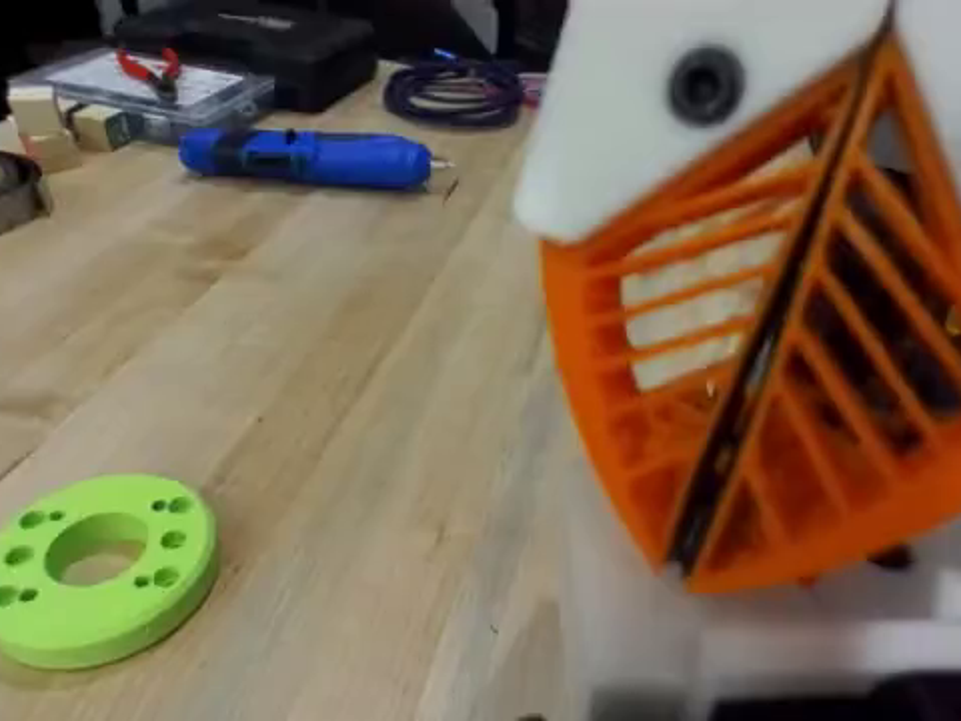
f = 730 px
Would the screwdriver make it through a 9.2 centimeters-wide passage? yes
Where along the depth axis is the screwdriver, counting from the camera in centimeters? 60.2 centimeters
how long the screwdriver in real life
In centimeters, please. 20.6 centimeters
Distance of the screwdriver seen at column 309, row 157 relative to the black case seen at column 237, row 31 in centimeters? 27.1 centimeters
